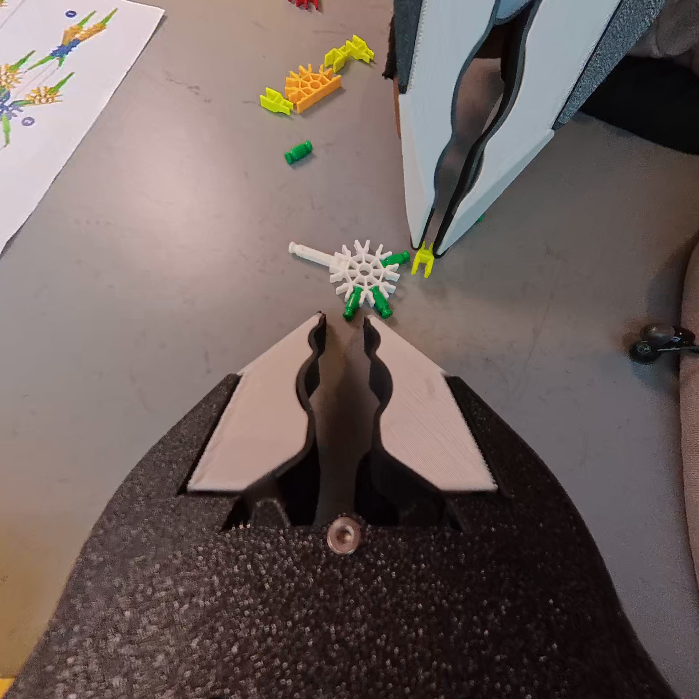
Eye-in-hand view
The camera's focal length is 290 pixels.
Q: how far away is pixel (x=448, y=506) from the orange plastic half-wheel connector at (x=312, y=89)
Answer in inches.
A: 9.5
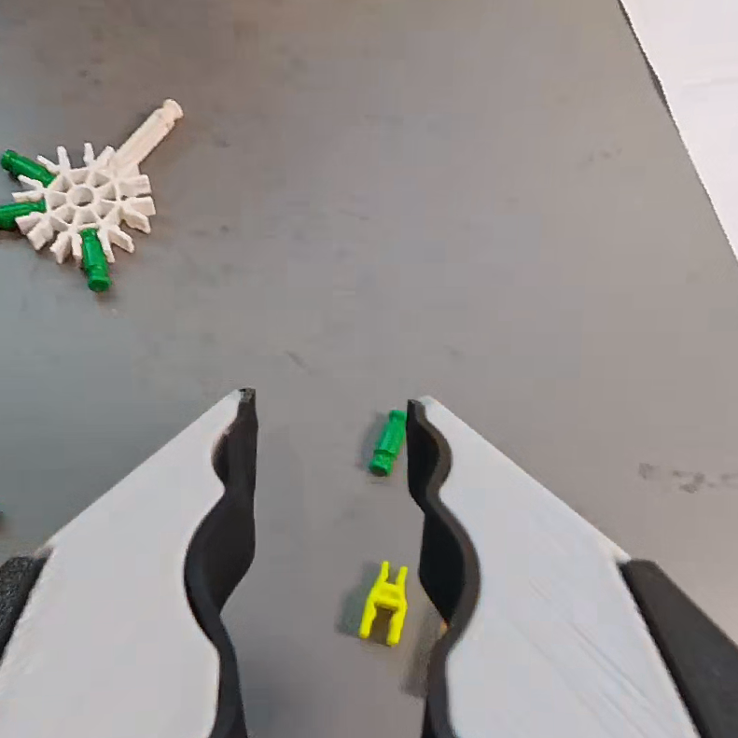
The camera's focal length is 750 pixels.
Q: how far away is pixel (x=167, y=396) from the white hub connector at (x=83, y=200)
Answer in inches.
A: 2.6
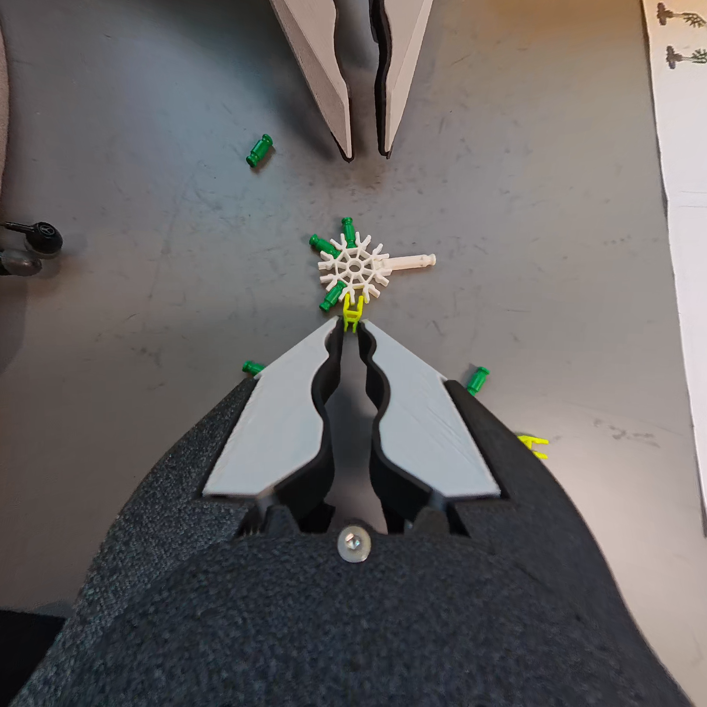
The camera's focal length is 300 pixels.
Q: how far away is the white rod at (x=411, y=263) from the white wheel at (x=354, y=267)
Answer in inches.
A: 1.2
